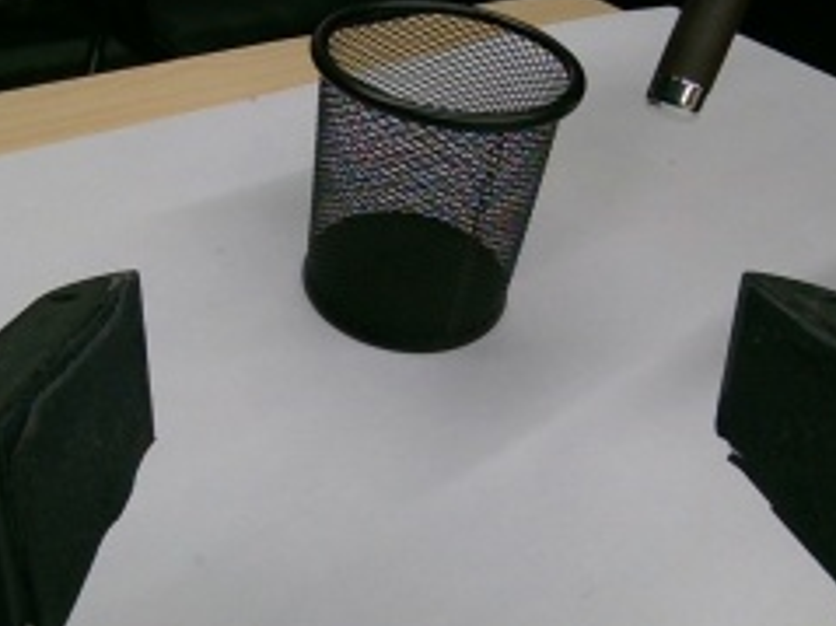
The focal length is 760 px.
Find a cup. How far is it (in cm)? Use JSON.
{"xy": [452, 85], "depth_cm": 29.3}
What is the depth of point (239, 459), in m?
0.239
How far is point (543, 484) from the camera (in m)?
0.247
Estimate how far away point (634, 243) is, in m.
0.356
